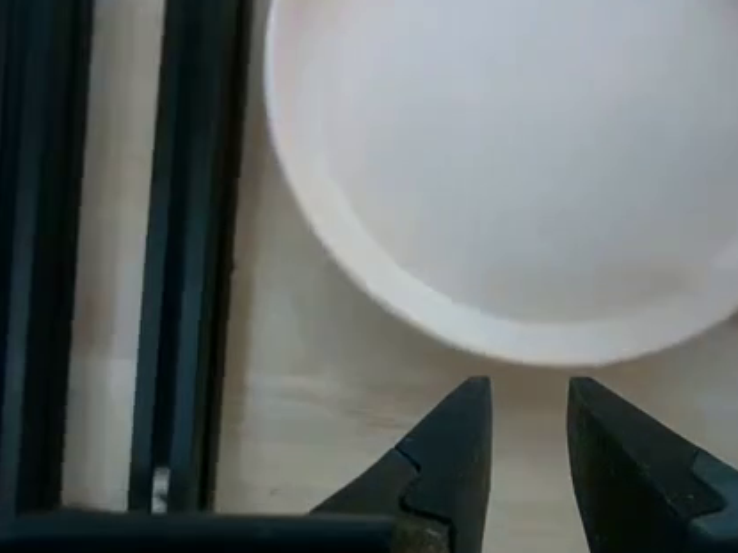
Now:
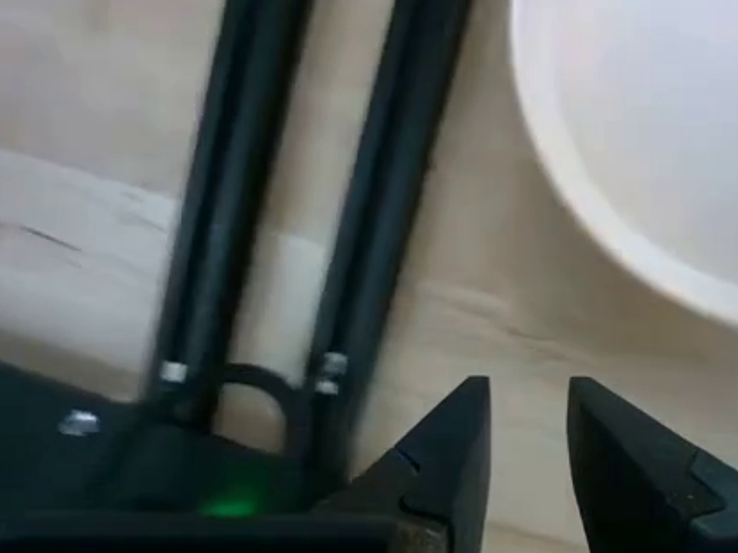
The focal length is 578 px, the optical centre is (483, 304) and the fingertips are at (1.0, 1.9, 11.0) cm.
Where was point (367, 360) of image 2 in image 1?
[200, 467]
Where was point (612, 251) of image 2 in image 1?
[409, 316]
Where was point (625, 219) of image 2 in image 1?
[421, 284]
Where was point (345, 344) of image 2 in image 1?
[170, 455]
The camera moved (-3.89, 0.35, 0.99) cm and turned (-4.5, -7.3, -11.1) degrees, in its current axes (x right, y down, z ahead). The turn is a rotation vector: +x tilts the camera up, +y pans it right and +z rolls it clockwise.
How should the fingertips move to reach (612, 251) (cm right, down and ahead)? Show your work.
In image 1: (409, 316)
Lens distortion: small
Corrected for the turn = (409, 316) rotated by (4.5, 7.3, 11.1) degrees = (486, 264)
Disparity in x = 486 - 612 = -126 px
Pixels from centre = 486 - 483 = 3 px
Depth = (focal length * move right - pixels from centre * move ahead) / disparity = (578 * (-3.89) - 3 * 0.99) / (-126) = (-2248.42 - 2.97) / (-126) = -2251.39 / (-126) = 17.9 cm
Right of the camera = (x - centre x) * depth / focal length = (612 - 483) * 17.9 / 578 = 4.0 cm
Down from the camera = (y - centre y) * depth / focal length = (251 - 304) * 17.9 / 578 = -1.6 cm
Offset = (right, down, depth) - fingertips = (4.0, -1.6, 17.9) - (1.0, 1.9, 11.0) = (3.0, -3.5, 6.9) cm
Between the fingers? no
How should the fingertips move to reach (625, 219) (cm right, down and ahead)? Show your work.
In image 1: (421, 284)
Lens distortion: small
Corrected for the turn = (421, 284) rotated by (4.5, 7.3, 11.1) degrees = (504, 234)
Disparity in x = 504 - 625 = -121 px
Pixels from centre = 504 - 483 = 21 px
Depth = (focal length * move right - pixels from centre * move ahead) / disparity = (578 * (-3.89) - 21 * 0.99) / (-121) = (-2248.42 - 20.79) / (-121) = -2269.21 / (-121) = 18.8 cm
Right of the camera = (x - centre x) * depth / focal length = (625 - 483) * 18.8 / 578 = 4.6 cm
Down from the camera = (y - centre y) * depth / focal length = (219 - 304) * 18.8 / 578 = -2.8 cm
Offset = (right, down, depth) - fingertips = (4.6, -2.8, 18.8) - (1.0, 1.9, 11.0) = (3.6, -4.7, 7.8) cm
Between the fingers? no
